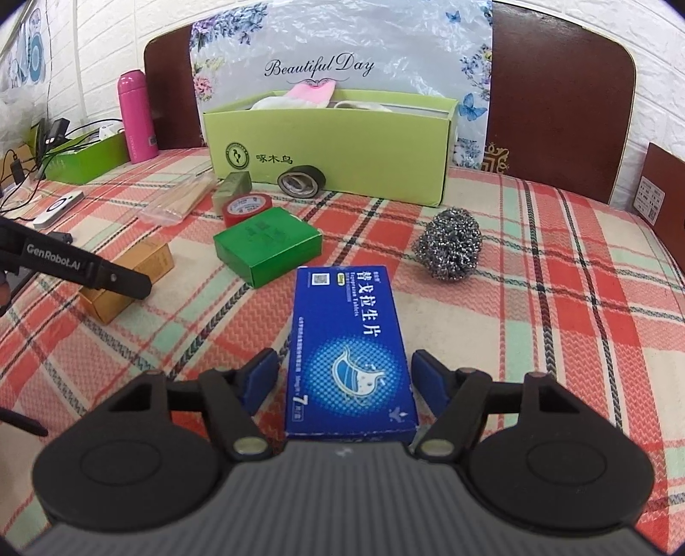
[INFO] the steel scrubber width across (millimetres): 45
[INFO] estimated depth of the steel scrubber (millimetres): 202
